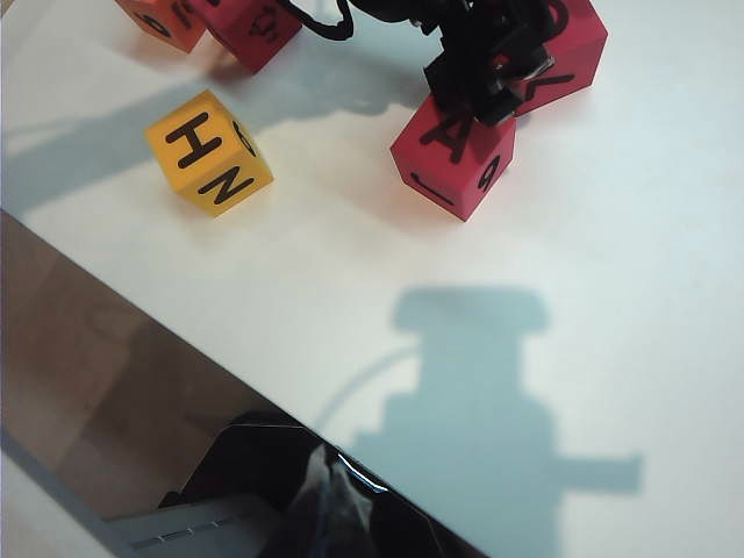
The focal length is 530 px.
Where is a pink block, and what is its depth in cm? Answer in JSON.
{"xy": [450, 157], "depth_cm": 28.9}
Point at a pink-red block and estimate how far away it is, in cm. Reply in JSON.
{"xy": [577, 45], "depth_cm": 28.9}
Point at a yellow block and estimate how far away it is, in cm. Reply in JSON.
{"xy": [213, 163], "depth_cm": 31.9}
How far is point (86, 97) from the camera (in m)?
0.413
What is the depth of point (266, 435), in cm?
100.4
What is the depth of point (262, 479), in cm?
97.6
